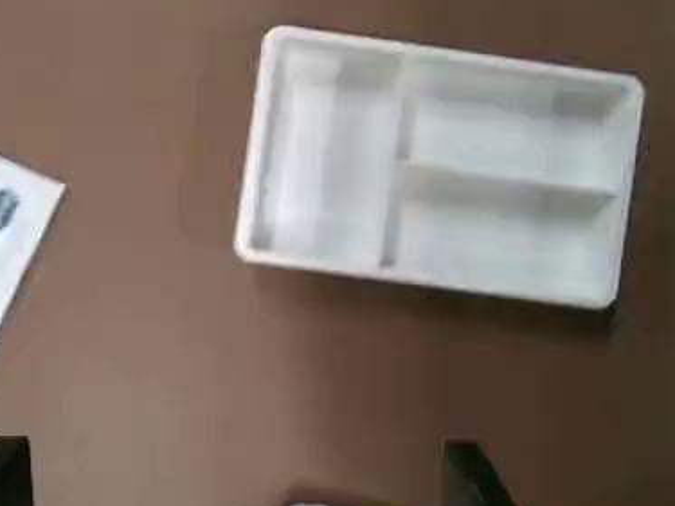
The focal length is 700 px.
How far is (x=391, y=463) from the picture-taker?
467 mm

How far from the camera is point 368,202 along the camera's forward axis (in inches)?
17.95

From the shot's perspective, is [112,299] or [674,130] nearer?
[112,299]

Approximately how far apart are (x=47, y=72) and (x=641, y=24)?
39.3 centimetres

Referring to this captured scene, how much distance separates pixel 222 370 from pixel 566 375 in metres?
0.226

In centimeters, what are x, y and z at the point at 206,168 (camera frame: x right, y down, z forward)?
(-8.6, -5.5, 44.9)

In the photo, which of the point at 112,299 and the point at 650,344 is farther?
the point at 650,344

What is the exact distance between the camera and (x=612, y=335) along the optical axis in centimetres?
47.8

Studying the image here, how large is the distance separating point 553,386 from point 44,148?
36.9 centimetres

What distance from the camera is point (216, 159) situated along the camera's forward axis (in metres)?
0.450

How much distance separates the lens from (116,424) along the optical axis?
45.0 centimetres

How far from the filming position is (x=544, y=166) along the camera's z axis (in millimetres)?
467

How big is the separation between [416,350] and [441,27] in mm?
212

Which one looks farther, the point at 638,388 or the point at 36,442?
the point at 638,388

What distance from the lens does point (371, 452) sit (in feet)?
1.529

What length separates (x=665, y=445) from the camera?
48.4 centimetres

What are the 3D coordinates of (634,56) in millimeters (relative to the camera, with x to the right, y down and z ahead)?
(196, -130, 473)

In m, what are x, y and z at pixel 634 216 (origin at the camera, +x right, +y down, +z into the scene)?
(0.195, -0.024, 0.477)

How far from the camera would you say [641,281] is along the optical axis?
0.479 metres

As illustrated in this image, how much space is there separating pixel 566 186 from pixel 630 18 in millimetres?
126

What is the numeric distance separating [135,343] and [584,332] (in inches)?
11.59
